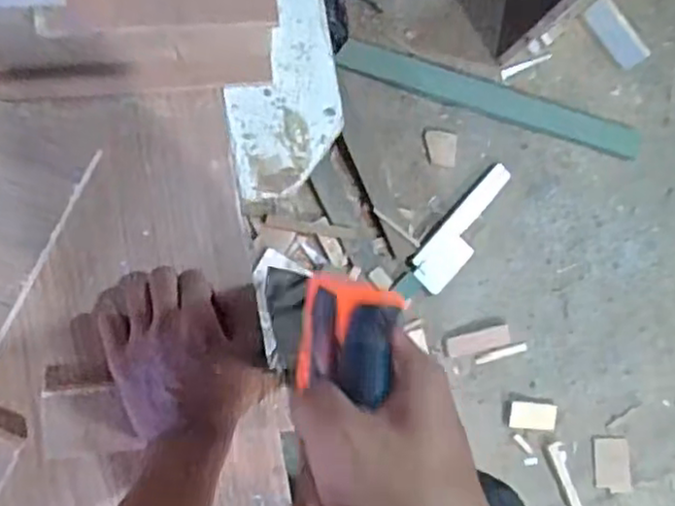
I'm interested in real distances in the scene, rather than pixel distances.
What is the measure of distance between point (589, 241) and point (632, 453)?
439 mm

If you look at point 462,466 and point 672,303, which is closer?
point 462,466

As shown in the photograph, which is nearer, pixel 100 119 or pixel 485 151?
pixel 100 119

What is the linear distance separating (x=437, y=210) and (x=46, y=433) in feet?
3.01

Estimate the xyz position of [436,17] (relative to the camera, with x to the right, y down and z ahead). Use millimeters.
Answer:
(192, -453, 1291)

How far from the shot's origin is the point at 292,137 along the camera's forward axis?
0.54 metres

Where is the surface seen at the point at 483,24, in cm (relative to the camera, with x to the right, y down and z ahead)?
(28.4, -44.3, 129.2)

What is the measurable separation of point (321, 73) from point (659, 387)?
1.11 meters

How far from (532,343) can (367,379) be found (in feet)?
3.62

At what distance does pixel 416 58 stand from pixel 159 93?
85.7 cm

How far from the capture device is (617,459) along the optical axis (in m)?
1.30

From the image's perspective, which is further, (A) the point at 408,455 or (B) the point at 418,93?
(B) the point at 418,93

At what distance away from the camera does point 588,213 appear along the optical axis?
4.326 ft

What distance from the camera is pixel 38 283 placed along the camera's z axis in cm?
51.1

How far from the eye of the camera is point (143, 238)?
1.702 feet

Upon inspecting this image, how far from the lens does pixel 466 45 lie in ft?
4.26

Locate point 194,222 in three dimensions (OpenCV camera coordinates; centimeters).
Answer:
(-10.6, -2.3, 52.6)

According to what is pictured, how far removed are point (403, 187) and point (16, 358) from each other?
0.89m

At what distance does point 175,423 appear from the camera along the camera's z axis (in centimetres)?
46.0

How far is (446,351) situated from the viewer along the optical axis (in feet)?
4.19

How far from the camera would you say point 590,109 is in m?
1.32

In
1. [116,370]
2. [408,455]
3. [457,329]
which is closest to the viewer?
[408,455]

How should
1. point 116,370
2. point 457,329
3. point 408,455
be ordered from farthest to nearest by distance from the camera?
1. point 457,329
2. point 116,370
3. point 408,455
